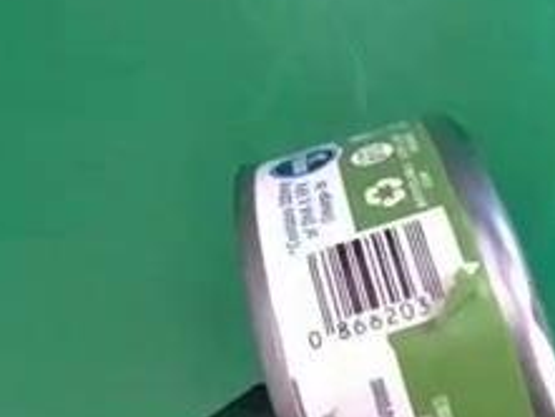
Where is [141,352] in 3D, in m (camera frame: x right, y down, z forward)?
(-0.029, 0.032, 0.185)

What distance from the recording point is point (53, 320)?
0.188 metres

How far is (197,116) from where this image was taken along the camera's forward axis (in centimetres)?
18.2

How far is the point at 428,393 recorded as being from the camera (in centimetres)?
9.0

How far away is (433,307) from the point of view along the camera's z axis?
0.092 metres

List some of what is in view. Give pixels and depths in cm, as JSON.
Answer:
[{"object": "tilted can", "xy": [415, 405], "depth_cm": 9.0}]

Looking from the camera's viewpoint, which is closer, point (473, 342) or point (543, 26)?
point (473, 342)

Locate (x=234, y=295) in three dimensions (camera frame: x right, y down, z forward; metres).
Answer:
(-0.008, 0.019, 0.181)

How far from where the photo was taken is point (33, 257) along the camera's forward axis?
0.618ft

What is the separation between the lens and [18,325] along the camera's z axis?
0.620ft

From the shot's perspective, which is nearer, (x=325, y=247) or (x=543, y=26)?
(x=325, y=247)

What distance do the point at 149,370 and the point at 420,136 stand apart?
99mm

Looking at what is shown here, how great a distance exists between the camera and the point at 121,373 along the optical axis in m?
0.185

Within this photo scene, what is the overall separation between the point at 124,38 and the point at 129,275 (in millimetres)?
50

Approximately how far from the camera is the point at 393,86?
0.574 ft

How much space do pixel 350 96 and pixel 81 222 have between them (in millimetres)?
64
